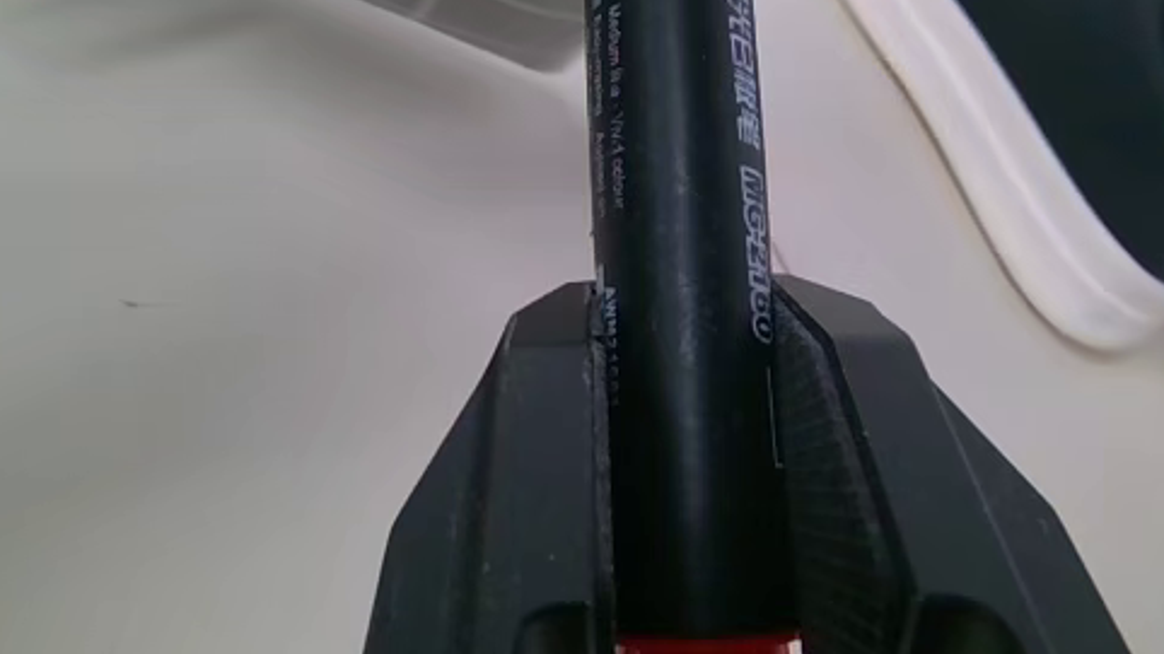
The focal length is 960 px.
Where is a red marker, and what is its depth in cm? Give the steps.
Location: (679, 174)
Endpoints: (592, 195), (763, 185)
Size in the image = √((763 - 592)² + (195 - 185)²) = 171 px
True size ≈ 1.7 cm
Distance from the camera = focal length × true size / size in the image = 960 × 1.7 / 171 = 9.5 cm
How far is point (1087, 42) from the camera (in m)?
0.312
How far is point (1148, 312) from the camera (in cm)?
35.4
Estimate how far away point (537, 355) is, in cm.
7.6
